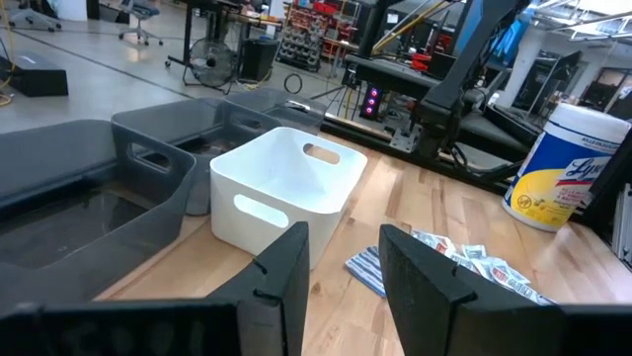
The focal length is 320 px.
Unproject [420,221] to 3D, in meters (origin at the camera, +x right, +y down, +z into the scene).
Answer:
(0.161, 0.062, 0.506)

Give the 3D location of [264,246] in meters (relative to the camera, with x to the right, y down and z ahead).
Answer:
(-0.058, 0.069, 0.338)

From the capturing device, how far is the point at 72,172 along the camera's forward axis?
1.161 feet

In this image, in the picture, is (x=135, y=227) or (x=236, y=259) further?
(x=236, y=259)

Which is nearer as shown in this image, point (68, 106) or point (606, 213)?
point (606, 213)

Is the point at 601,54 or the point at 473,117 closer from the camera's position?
the point at 473,117

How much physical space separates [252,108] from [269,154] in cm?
16.9

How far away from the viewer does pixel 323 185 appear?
0.503 m

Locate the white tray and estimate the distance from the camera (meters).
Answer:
(256,212), 0.353 meters

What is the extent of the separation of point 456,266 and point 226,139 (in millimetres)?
558

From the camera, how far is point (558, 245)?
1.779ft

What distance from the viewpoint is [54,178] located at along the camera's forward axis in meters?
0.337

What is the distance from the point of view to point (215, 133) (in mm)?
576

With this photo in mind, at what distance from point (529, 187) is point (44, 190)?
0.718 metres

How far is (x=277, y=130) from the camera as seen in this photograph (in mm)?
452

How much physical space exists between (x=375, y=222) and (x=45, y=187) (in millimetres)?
398

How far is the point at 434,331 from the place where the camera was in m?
0.068

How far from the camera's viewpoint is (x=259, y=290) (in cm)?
6.3
